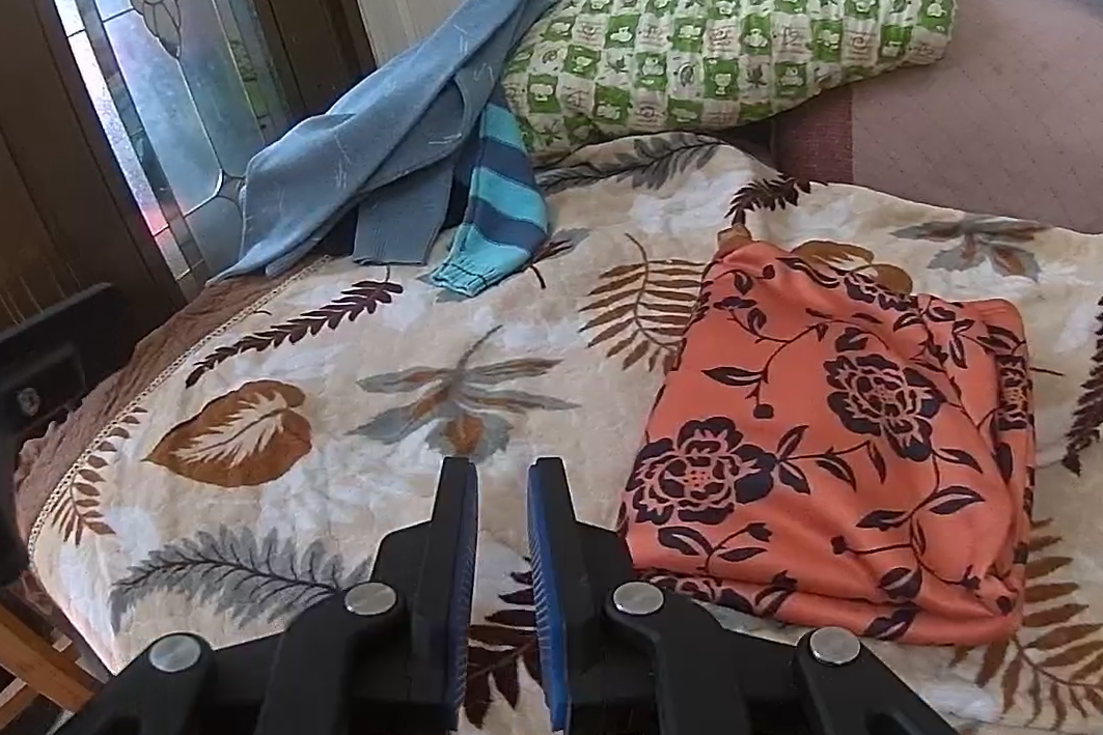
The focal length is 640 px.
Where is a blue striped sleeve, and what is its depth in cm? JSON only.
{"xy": [504, 200], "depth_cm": 65.1}
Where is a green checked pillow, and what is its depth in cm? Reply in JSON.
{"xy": [733, 31], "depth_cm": 57.0}
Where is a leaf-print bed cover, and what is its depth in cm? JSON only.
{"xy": [297, 456], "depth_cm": 44.3}
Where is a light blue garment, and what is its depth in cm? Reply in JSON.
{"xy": [411, 114], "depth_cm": 63.7}
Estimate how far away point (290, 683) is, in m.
0.062
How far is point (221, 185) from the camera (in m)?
1.061
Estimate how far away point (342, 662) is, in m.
0.066
